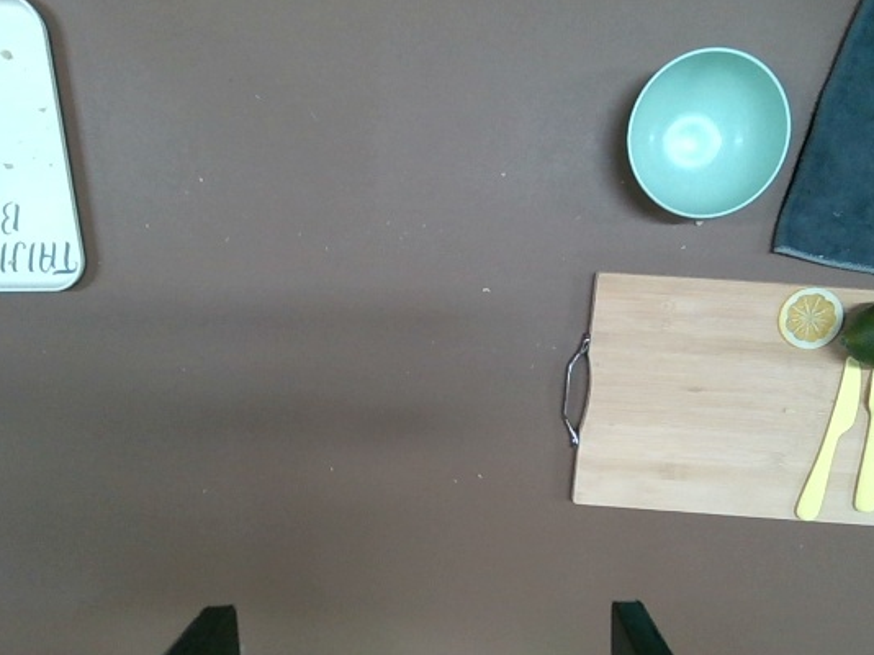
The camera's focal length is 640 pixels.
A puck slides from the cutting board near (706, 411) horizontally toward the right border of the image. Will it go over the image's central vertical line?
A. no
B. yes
A
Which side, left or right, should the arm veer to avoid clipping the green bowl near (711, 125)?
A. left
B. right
A
